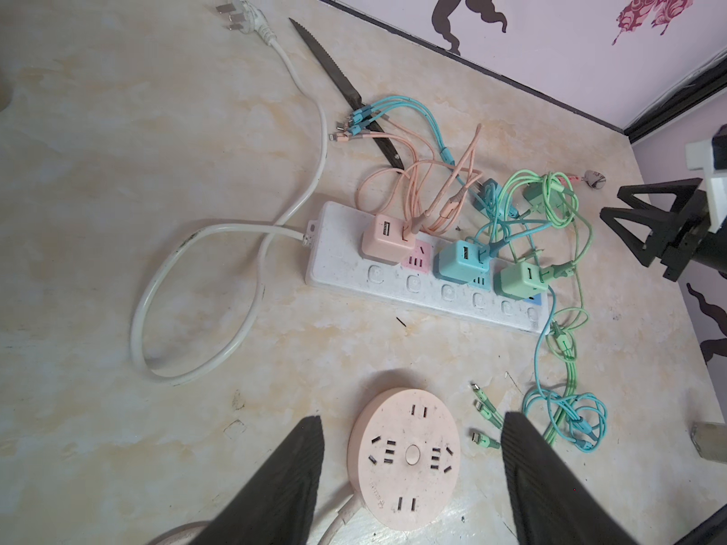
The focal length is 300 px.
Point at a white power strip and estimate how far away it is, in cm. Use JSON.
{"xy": [407, 284], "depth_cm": 30.9}
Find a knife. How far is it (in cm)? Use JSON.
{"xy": [352, 97], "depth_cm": 37.8}
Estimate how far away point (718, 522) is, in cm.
47.7
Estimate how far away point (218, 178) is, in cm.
28.4
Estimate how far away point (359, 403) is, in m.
0.28
